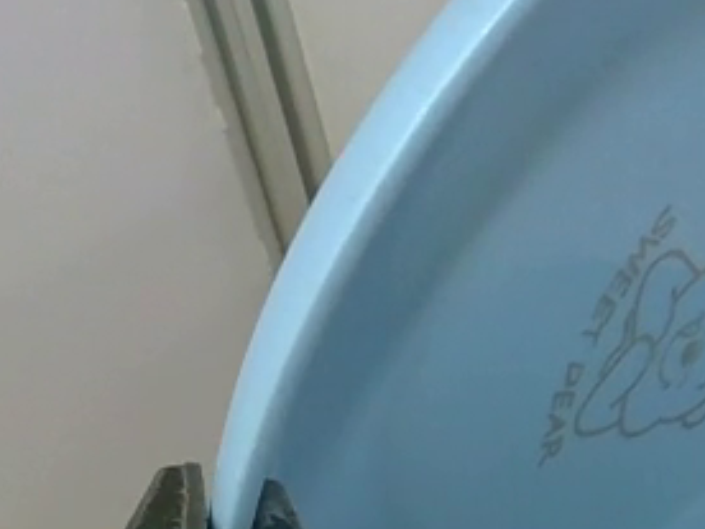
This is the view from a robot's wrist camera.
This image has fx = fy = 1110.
Input: From where the camera stands, is the spot at [547, 192] or the spot at [586, 425] closer?
Output: The spot at [547, 192]
Input: I need the depth offset of the spot at [139, 226] relative to the spot at [491, 279], please.
Output: 12.3 inches
Input: Tell me which of the spot at [118, 269] and the spot at [358, 522] sits nearer to the lens.
Output: The spot at [358, 522]
Input: What's the range from the camera to the spot at [361, 185]?
Output: 4.4 inches
